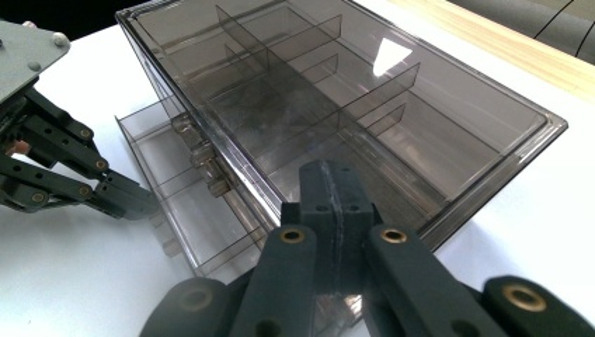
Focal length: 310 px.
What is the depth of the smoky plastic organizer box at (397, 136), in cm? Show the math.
Real size ≈ 30.4 cm
Edge pixels: (130, 140), (558, 134)
Apparent size = √((558 − 130)² + (140 − 134)²) = 428 px
Depth = focal length × real size / apparent size = 310 × 30.4 / 428 = 22.0 cm
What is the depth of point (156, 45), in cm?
18.8
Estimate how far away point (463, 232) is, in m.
0.212
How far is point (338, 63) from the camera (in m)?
0.248
